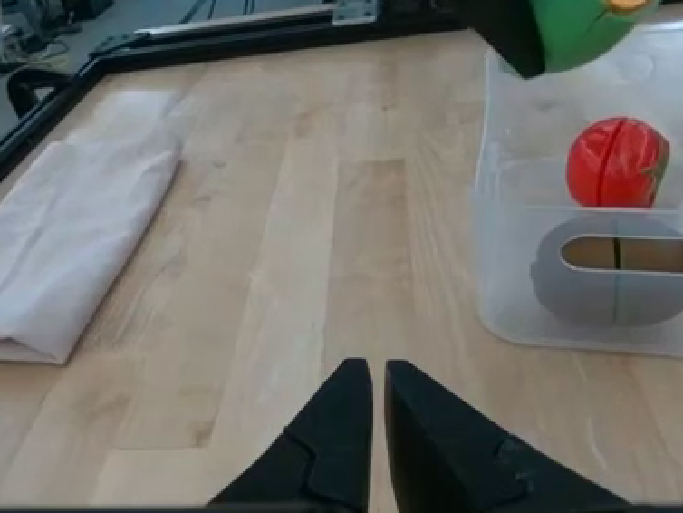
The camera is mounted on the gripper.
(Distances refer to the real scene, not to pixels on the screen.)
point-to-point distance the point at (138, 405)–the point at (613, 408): 215 mm
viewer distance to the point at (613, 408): 244 mm
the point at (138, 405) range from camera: 278 mm
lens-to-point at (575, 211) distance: 222 mm
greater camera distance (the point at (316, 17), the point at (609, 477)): The point at (316, 17)
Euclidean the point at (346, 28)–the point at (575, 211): 502 mm
